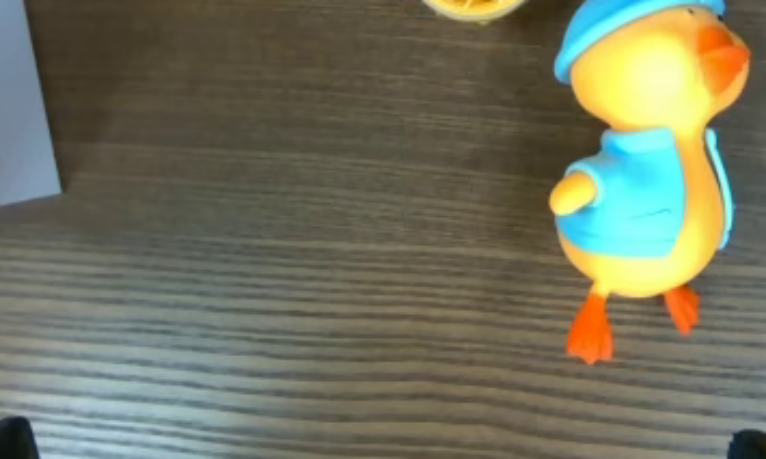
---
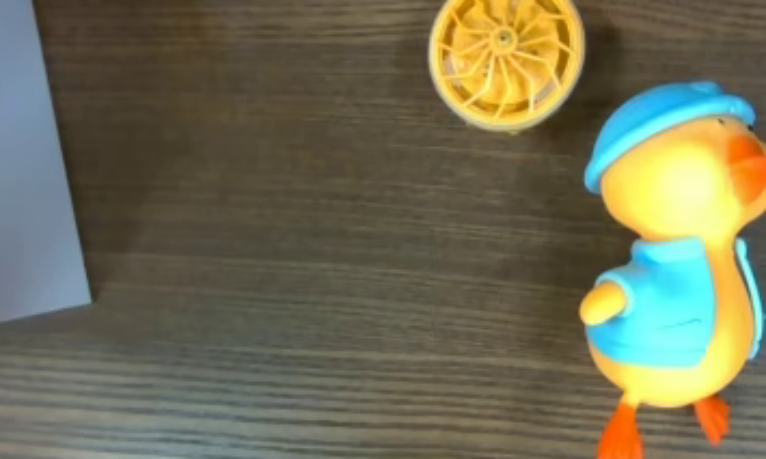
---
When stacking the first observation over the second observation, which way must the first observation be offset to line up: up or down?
down
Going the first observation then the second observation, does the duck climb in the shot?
no
